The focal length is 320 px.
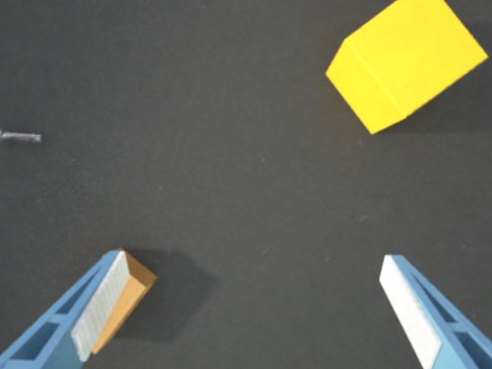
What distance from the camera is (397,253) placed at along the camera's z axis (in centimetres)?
20.2

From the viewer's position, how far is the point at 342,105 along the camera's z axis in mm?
205

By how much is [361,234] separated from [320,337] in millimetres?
72

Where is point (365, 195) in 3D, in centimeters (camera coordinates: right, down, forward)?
(7.7, 0.7, 20.4)

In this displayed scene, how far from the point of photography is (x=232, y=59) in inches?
8.22

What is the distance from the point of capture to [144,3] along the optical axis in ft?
0.70

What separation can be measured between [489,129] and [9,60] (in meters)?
0.32

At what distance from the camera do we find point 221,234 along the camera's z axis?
0.684ft

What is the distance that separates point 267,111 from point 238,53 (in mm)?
43

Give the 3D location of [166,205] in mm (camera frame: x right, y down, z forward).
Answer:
(-53, 14, 211)

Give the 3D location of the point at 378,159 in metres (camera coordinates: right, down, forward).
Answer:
(0.085, -0.016, 0.203)

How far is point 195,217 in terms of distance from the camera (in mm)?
209

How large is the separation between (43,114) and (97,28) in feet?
0.23

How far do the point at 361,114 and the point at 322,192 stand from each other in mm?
54

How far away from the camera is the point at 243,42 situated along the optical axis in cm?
20.8

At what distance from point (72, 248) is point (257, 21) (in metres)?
0.20

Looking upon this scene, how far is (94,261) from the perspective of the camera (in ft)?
0.70

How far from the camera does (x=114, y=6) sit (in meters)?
0.21
